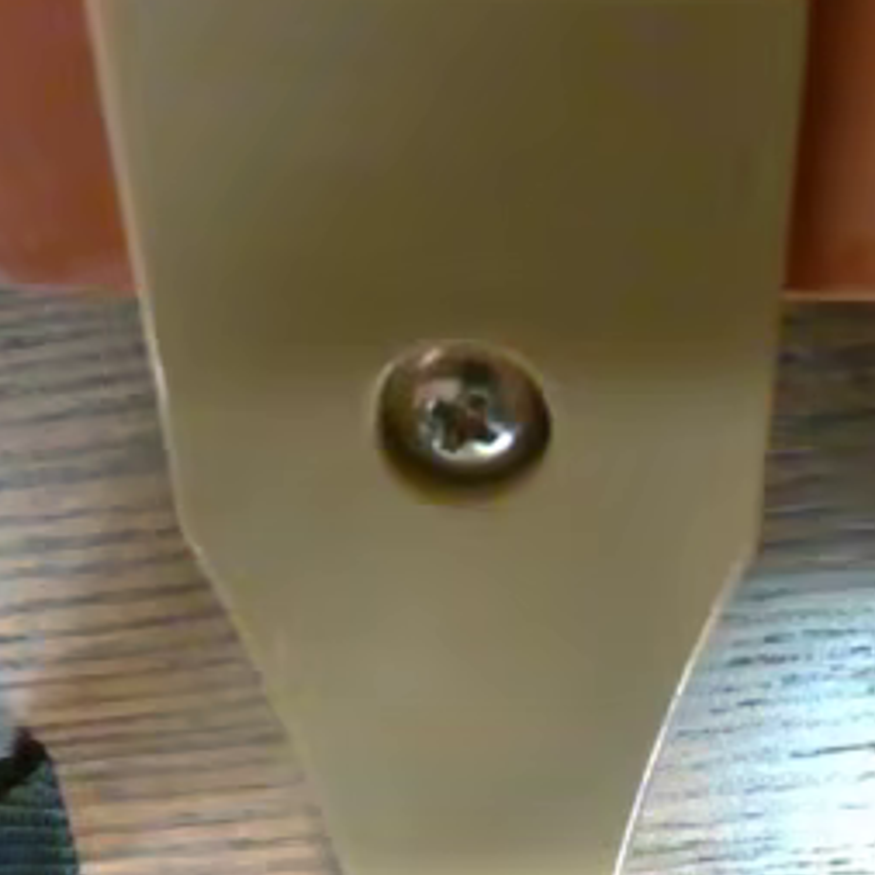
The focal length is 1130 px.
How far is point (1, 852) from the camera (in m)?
0.085
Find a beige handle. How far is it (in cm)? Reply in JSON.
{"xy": [454, 146], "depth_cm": 5.6}
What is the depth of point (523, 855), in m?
0.077
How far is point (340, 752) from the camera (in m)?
0.073
